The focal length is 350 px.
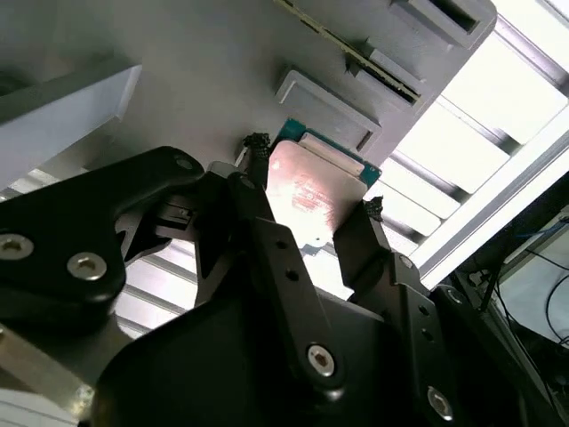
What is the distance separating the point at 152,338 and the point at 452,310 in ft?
0.28

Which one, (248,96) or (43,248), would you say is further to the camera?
(248,96)

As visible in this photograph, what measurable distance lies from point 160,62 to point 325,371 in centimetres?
17.6

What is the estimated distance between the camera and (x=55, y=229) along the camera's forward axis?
0.07 metres

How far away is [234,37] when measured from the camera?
0.17m

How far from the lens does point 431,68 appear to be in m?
0.18

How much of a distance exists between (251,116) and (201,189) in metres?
0.10

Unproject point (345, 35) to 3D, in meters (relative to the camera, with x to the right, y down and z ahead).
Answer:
(0.031, -0.087, 0.173)

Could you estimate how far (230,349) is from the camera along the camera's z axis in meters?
0.07

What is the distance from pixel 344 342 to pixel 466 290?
1.20m

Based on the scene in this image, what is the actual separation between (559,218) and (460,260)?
2.906 ft

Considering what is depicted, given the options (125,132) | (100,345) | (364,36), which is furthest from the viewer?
(125,132)

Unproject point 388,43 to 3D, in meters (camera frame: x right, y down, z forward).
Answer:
(0.052, -0.084, 0.174)

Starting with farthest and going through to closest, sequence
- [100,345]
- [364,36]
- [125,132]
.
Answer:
[125,132] > [364,36] > [100,345]

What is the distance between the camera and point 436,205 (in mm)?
231

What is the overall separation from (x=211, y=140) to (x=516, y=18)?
6.66 inches

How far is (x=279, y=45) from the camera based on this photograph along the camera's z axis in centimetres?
17.6

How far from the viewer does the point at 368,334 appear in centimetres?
8.2

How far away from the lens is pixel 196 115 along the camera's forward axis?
0.20m

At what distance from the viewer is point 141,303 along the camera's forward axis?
0.29m

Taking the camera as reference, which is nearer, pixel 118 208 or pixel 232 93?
pixel 118 208

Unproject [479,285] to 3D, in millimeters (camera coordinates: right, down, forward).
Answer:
(716, 267, 1275)
